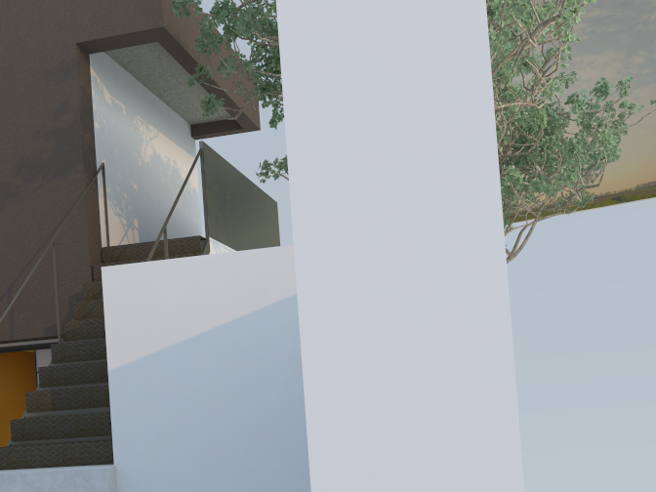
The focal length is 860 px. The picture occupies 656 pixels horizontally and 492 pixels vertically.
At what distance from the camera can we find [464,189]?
6.62ft

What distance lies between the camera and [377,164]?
2067 mm

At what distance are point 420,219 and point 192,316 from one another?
4.51 m

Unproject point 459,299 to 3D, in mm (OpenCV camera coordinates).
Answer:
(298, 122, 1980)

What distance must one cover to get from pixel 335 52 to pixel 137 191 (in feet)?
28.2

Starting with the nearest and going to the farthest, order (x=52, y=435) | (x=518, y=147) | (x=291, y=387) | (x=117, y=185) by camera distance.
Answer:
(x=291, y=387)
(x=52, y=435)
(x=117, y=185)
(x=518, y=147)

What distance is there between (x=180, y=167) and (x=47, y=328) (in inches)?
150

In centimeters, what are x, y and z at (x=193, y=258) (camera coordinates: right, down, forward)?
(-99, 9, 640)

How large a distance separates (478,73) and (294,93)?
43 cm

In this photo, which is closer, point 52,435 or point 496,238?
point 496,238

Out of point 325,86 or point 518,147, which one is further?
point 518,147

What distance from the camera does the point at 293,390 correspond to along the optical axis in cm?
610

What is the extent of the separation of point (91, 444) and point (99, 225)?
3.30m

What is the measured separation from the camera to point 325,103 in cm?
212

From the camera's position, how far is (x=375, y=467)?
1953mm

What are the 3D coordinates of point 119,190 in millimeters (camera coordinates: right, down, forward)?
(-2370, -624, 9896)

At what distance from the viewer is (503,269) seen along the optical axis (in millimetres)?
1973

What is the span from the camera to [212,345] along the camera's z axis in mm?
6269

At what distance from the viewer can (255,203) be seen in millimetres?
11221

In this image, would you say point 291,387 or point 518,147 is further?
point 518,147

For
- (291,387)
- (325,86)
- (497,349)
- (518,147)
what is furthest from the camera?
(518,147)

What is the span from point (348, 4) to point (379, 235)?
0.55m

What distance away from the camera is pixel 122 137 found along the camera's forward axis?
1019 centimetres
